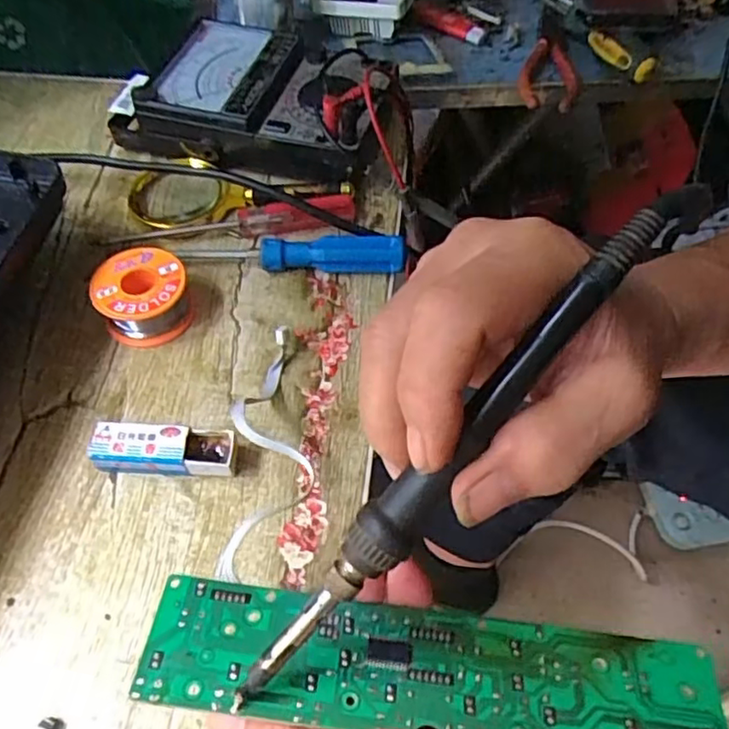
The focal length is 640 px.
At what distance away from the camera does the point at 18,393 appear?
0.36 m

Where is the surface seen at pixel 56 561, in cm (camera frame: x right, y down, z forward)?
(-15.0, 9.6, 30.9)

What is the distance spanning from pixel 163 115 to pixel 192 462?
0.861 feet

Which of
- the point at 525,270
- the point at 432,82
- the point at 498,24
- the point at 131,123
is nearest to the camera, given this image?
the point at 525,270

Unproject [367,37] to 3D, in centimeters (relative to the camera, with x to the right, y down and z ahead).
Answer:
(0.3, -29.7, 58.9)

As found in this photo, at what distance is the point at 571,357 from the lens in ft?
0.69

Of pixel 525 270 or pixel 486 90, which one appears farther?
pixel 486 90

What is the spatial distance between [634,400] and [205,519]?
0.21m

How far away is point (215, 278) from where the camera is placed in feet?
1.36

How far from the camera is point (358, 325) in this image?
0.39 meters

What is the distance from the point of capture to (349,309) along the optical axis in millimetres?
398

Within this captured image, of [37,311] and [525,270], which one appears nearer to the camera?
[525,270]

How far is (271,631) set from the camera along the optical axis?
0.24 meters

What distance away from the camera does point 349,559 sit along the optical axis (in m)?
0.20

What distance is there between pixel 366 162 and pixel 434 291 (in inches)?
10.64

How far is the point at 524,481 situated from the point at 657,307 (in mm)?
102

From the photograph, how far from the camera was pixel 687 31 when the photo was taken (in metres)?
0.63

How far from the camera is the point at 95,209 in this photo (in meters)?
0.45

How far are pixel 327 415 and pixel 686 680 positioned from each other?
0.669 ft

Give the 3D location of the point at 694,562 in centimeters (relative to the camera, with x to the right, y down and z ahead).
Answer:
(40.0, 24.0, 77.9)

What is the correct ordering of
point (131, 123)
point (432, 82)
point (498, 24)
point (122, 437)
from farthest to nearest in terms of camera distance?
point (498, 24) → point (432, 82) → point (131, 123) → point (122, 437)

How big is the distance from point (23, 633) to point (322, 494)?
15.1 centimetres

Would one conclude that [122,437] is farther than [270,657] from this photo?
Yes
